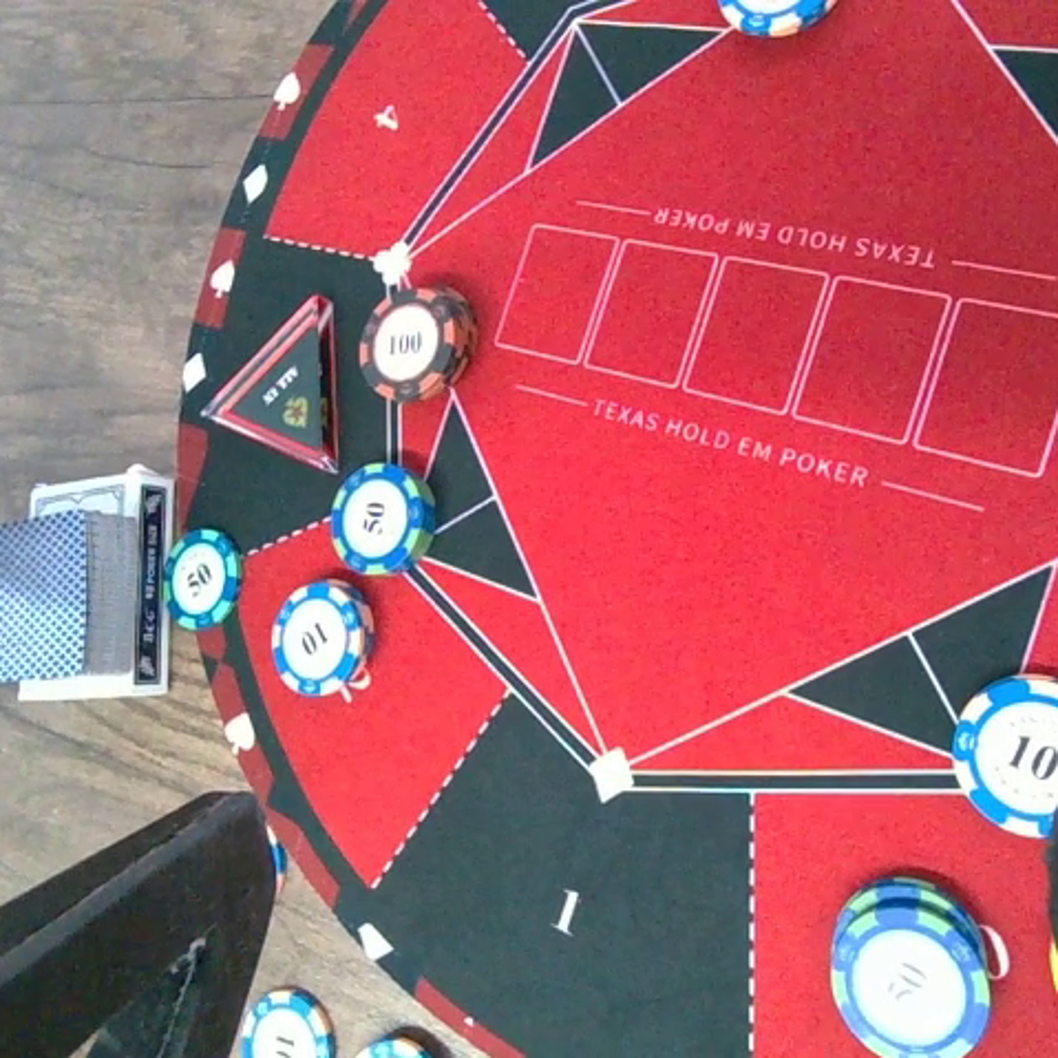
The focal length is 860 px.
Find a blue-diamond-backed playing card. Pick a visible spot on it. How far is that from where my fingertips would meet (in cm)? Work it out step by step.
Where the fingertips would meet: pixel (657, 841), depth ~ 9.5 cm
Blue-diamond-backed playing card: pixel (16, 575), depth ~ 33.1 cm
Ahead = object depth - fingertip depth = 33.1 - 9.5 = 23.6 cm
Right of the fingertips ~ -24.5 cm
Down from the fingertips ~ -1.7 cm
Total distance = sqrt(ahead**2 + right**2 + down**2) = sqrt(23.6**2 + (-24.5)**2 + (-1.7)**2) = 34.1 cm
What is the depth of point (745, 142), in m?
0.28
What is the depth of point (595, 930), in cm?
26.6
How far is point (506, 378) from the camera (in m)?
0.30
